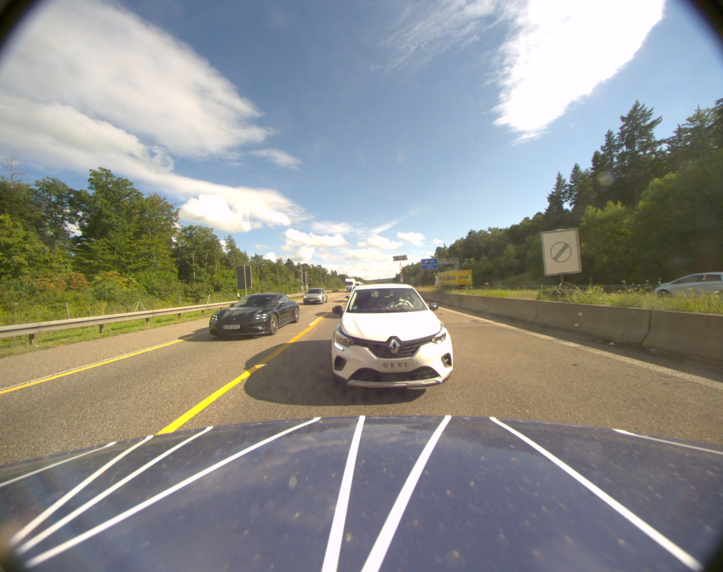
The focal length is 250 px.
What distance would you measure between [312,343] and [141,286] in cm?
2414

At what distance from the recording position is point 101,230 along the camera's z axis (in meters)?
58.9

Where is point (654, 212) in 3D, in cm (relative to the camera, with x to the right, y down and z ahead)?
(2586, -679, 2252)

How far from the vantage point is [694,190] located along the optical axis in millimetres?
19821

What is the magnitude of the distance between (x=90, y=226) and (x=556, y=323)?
83.0 m

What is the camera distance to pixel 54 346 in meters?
8.13

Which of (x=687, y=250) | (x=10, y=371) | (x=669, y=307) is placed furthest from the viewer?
(x=687, y=250)

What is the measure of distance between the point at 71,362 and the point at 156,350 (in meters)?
1.65

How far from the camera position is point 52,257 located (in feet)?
85.0

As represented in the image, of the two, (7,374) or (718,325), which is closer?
(718,325)

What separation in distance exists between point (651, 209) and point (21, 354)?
3967cm

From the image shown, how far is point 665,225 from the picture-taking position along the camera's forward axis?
2169 cm

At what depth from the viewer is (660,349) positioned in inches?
205

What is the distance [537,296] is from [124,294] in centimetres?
2699

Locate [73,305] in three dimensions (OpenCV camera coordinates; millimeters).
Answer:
(-17155, 976, 15034)

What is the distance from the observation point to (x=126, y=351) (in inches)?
287

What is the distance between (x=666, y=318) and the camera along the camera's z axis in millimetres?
5227

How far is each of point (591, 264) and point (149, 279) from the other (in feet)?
160

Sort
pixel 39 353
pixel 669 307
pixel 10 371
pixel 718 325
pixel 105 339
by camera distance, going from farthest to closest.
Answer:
pixel 105 339
pixel 39 353
pixel 10 371
pixel 669 307
pixel 718 325

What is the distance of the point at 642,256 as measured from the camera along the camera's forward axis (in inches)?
972

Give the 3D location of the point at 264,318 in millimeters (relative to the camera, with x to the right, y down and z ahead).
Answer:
(-3156, 948, 8114)

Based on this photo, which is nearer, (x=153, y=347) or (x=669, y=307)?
(x=669, y=307)
